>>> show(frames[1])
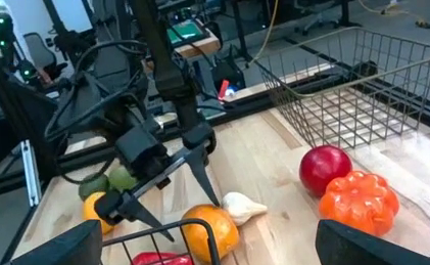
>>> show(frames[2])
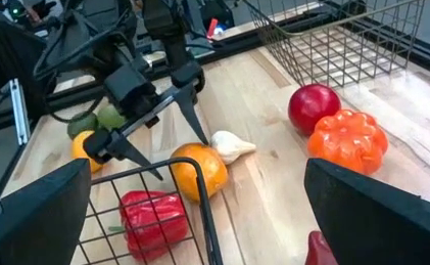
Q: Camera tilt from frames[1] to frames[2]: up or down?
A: down
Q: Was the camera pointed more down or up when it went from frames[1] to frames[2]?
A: down
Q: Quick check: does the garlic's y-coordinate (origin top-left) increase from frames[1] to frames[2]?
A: no
